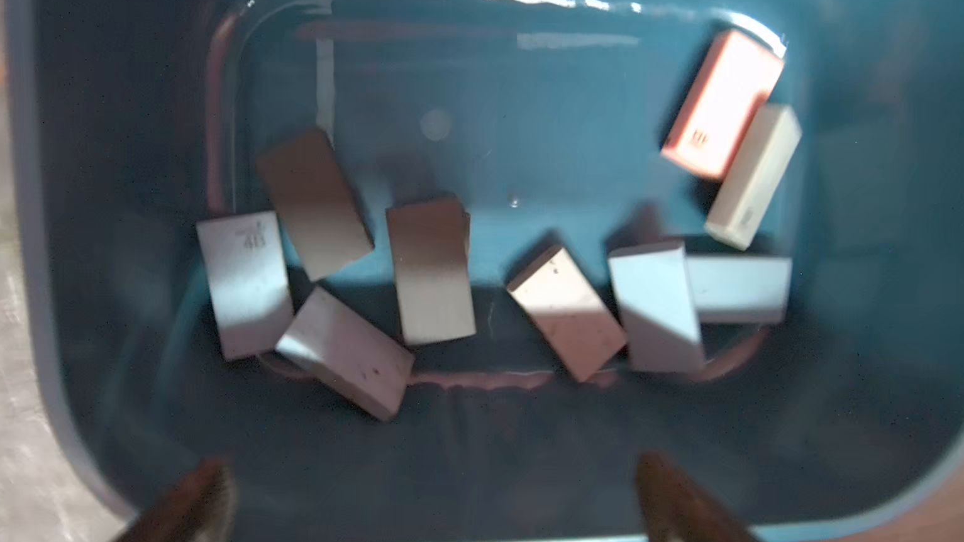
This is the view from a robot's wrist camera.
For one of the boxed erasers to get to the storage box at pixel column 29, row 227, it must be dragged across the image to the left.
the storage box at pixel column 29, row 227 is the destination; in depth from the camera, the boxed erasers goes closer
